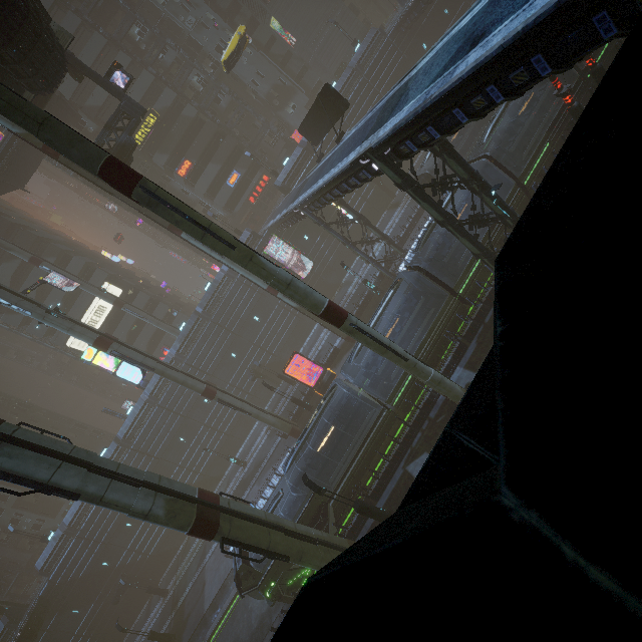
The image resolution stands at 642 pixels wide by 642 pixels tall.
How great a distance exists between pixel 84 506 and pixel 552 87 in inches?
2395

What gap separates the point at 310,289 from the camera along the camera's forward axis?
43.3ft

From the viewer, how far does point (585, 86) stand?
69.5ft

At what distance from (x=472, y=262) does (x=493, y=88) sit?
42.6ft

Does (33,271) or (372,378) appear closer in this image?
(372,378)

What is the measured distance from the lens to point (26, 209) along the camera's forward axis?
7125 cm

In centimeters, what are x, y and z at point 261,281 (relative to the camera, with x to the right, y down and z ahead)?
(-518, -344, 2786)

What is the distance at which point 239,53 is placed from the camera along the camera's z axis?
108ft

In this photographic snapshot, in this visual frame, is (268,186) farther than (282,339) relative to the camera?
Yes

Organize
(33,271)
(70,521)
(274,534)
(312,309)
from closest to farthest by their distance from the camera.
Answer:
(312,309) → (274,534) → (70,521) → (33,271)

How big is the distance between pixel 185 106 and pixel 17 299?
34487 millimetres

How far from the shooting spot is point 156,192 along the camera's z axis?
1091 cm

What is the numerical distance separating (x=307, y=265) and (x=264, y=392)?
17.8m

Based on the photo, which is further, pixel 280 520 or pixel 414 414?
pixel 414 414

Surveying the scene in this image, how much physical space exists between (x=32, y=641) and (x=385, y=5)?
368 ft

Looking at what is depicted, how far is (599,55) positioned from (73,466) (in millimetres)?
37125

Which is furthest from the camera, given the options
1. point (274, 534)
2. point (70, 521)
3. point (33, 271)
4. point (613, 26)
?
point (33, 271)

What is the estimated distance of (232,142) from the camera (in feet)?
150

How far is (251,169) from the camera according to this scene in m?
47.2

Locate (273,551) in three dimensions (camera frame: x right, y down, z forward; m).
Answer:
(-2.14, 10.34, 14.41)

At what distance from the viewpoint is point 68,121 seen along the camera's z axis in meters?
39.6

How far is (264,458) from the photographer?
35094 millimetres

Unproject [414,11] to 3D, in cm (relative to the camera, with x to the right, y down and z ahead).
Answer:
(1102, -3636, 3772)
